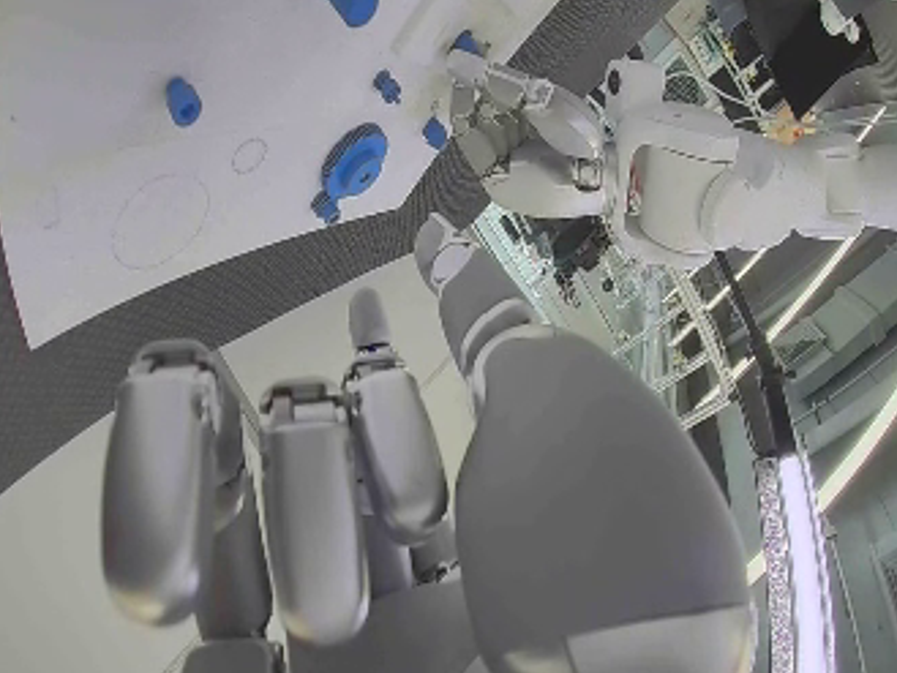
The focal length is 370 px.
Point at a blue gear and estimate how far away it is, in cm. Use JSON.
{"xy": [353, 164], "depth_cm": 26.2}
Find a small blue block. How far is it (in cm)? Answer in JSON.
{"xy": [350, 1], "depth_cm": 10.7}
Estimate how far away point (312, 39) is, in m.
0.157
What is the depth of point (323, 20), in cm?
15.2
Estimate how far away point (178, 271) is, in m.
0.208
